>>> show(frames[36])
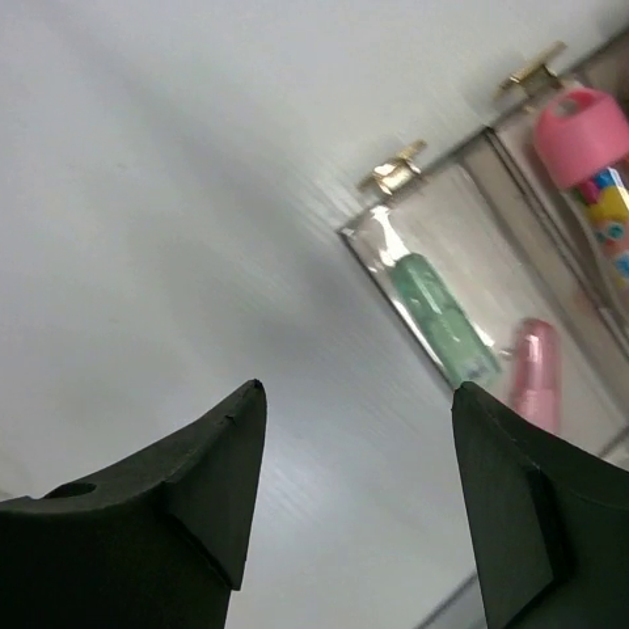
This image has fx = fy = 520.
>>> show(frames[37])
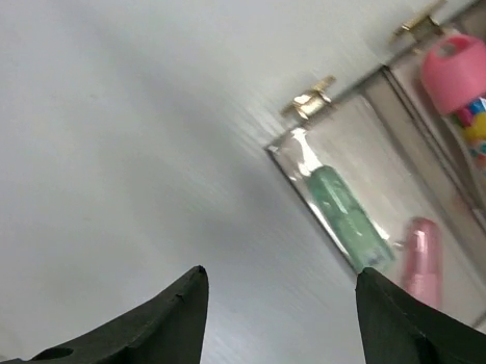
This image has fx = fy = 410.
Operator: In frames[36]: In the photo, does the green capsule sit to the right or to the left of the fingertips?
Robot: Right
